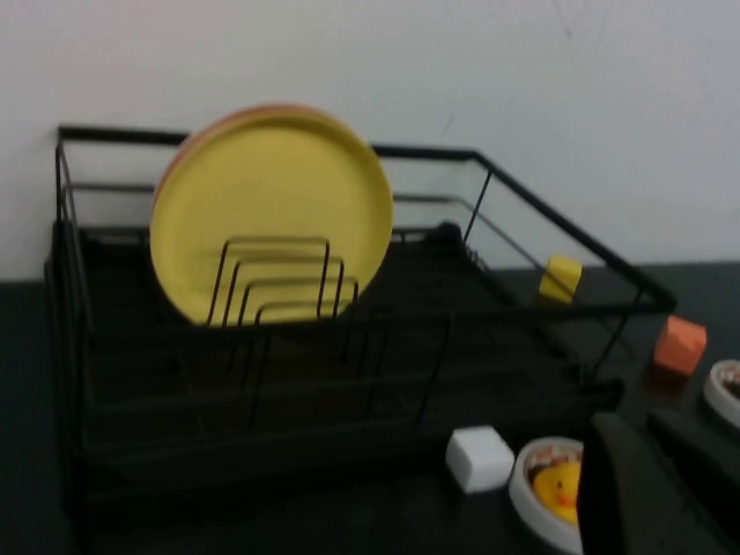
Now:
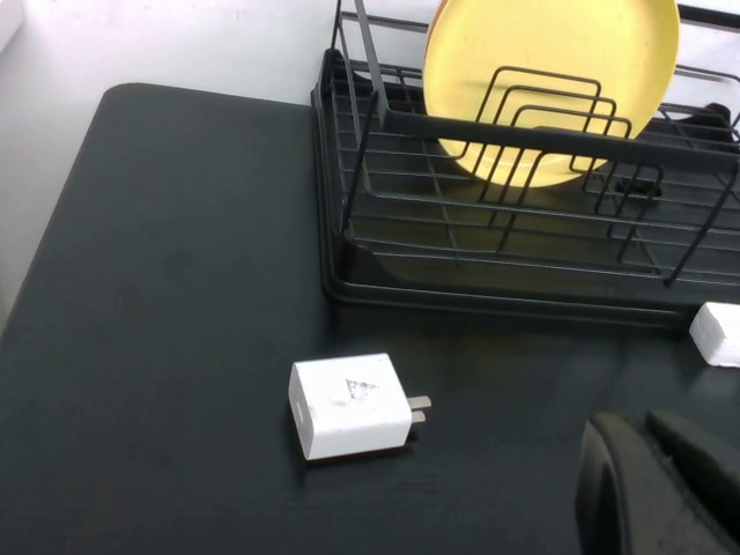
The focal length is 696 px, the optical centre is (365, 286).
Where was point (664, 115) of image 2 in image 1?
[402, 238]
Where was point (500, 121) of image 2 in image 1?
[242, 283]
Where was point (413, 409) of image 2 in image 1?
out of view
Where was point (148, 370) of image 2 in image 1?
out of view
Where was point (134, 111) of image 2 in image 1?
out of view
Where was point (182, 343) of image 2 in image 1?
out of view
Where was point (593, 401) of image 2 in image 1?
out of view
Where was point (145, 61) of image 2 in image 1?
out of view
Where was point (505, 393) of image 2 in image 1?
out of view
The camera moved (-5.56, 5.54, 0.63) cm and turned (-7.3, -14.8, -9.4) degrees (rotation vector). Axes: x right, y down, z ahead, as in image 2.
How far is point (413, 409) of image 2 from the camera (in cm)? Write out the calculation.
In image 1: out of view, so can't triangulate
Depth by eye ≈ 39.4 cm
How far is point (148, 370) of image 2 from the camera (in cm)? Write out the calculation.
In image 1: out of view, so can't triangulate
Depth by eye ≈ 39.8 cm
